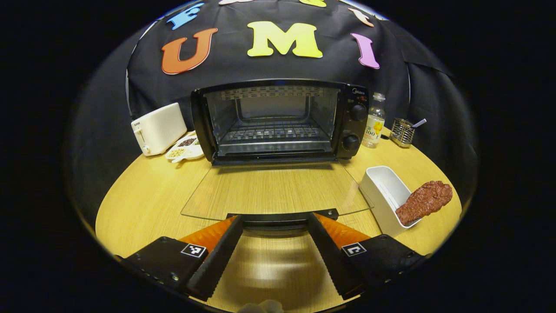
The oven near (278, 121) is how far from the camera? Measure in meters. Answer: 0.440 meters
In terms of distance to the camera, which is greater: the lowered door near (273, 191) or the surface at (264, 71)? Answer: the surface at (264, 71)
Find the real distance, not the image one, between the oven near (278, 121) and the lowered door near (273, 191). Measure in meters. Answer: 0.287 meters
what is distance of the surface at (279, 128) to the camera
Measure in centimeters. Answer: 38.8 centimeters
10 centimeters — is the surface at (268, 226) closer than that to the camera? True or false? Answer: false
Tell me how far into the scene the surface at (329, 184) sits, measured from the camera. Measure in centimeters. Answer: 24.8 centimeters
